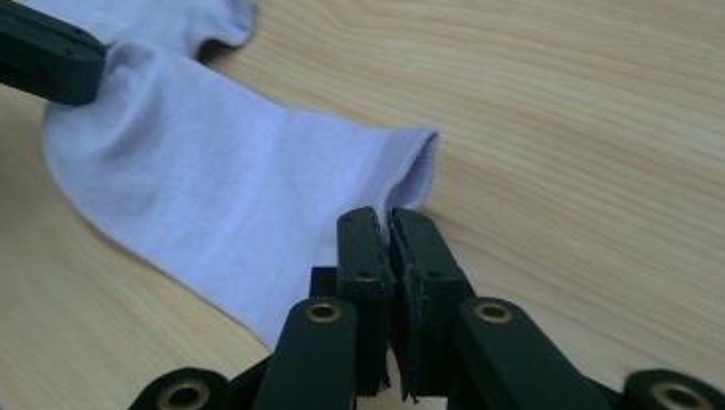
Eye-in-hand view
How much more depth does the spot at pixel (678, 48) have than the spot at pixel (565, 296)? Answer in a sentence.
How much farther the spot at pixel (678, 48) is than the spot at pixel (565, 296) from the camera: 48 millimeters.
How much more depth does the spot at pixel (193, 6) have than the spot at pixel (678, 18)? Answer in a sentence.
How much farther the spot at pixel (193, 6) is than the spot at pixel (678, 18) from the camera: 50 millimeters.
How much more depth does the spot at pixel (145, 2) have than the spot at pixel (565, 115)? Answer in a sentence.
How much farther the spot at pixel (145, 2) is than the spot at pixel (565, 115) from the camera: 85 millimeters.
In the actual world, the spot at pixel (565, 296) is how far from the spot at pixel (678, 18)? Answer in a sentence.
Taking depth into account, the spot at pixel (565, 296) and the spot at pixel (678, 18) are 146 millimeters apart.
